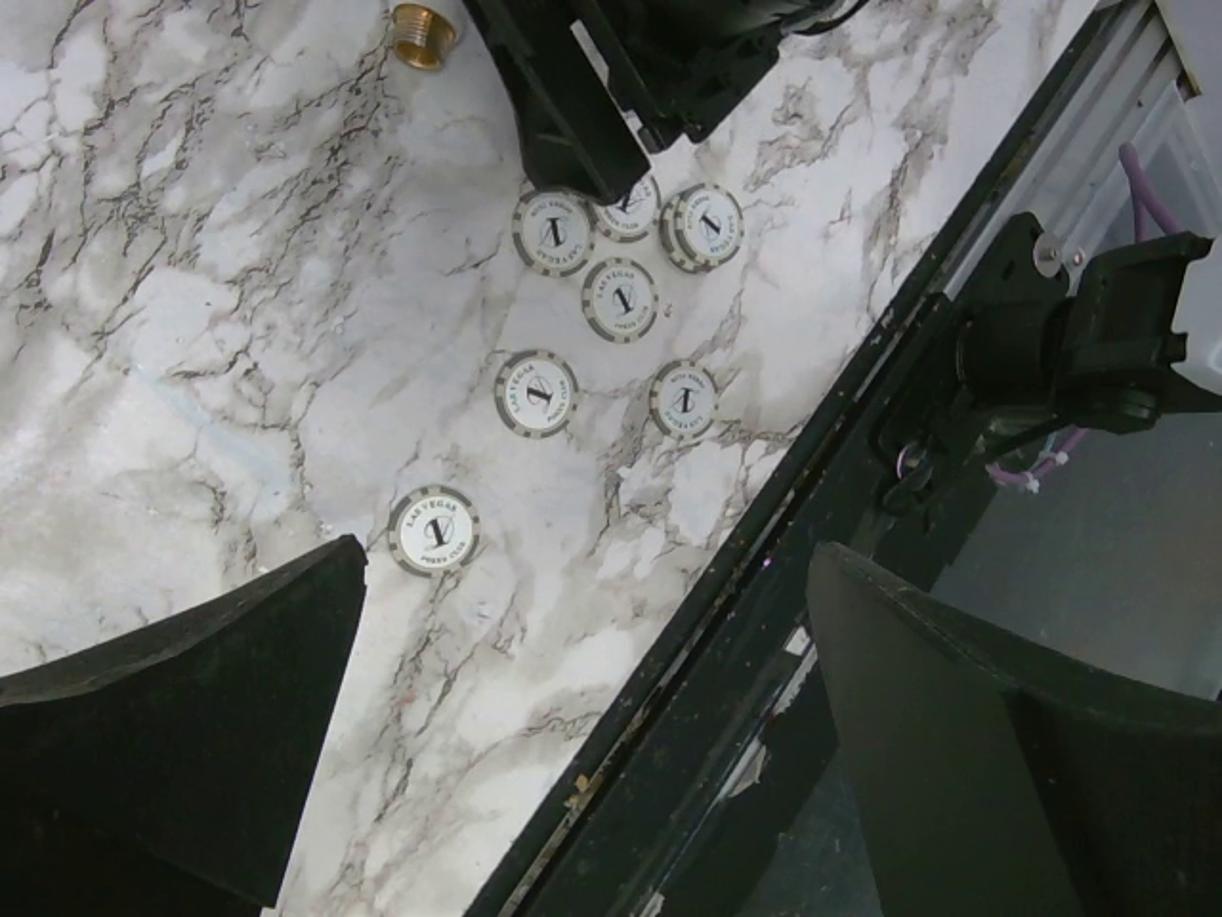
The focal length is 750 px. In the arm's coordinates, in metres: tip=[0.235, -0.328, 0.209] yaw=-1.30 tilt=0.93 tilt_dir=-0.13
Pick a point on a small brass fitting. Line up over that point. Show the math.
Small brass fitting: at (422, 33)
Where the gripper would land: (390, 493)
Error right in the image ≈ 0.007 m
Error up in the image ≈ 0.180 m
Image right, in the arm's axes = (cos(yaw), sin(yaw)) = (cos(-1.30), sin(-1.30)) = (0.267, -0.964)
Image up, in the arm's axes = (-sin(yaw), cos(yaw)) = (0.964, 0.267)
Move = error right * image right + error up * image up = 0.007 * (0.267, -0.964) + 0.180 * (0.964, 0.267) = (0.175, 0.041) m
Target = tip + move = (0.235, -0.328) + (0.175, 0.041) = (0.410, -0.287) m
Length of the move = sqrt(0.175^2 + 0.041^2) = 0.180 m
Already lined up (within 0.02 m)? 0.180 >= 0.02, so no
